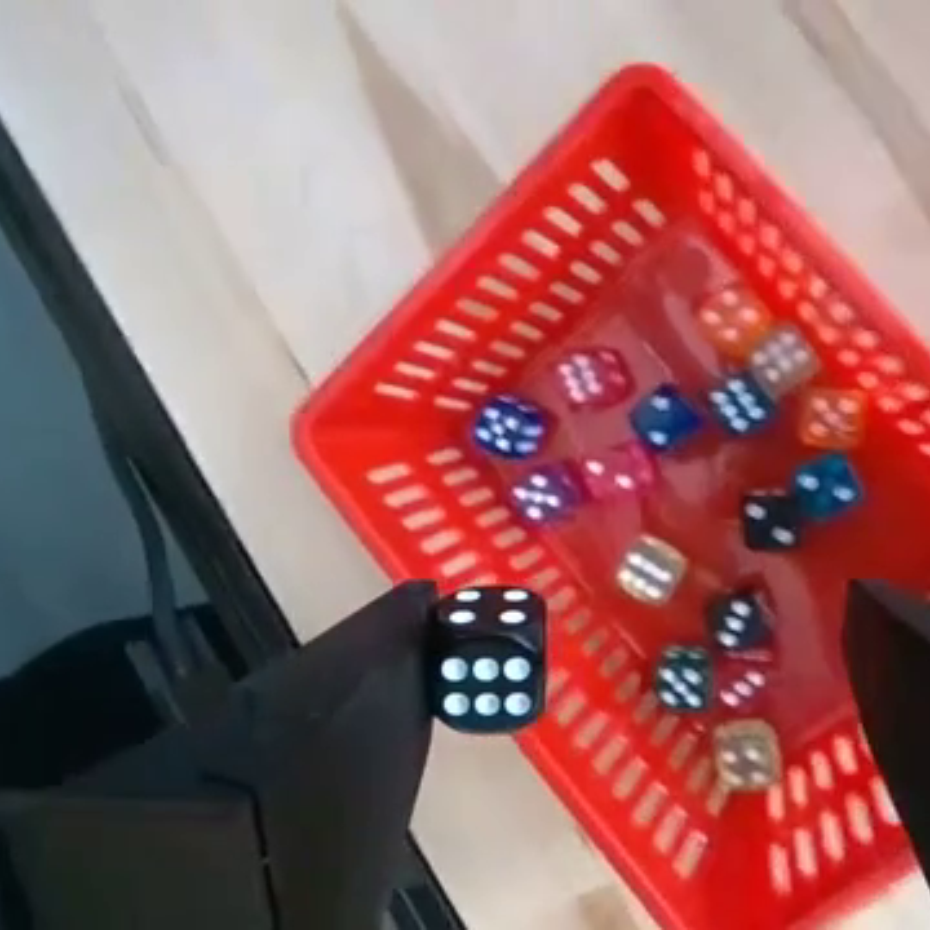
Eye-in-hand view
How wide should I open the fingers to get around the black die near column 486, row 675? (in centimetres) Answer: 1.3 cm wide.
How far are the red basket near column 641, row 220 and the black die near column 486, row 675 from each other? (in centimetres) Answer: About 13.9 cm apart.
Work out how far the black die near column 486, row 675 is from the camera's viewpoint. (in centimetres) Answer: Approximately 9.7 cm.
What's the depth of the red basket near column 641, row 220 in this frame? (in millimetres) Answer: That's 205 mm.
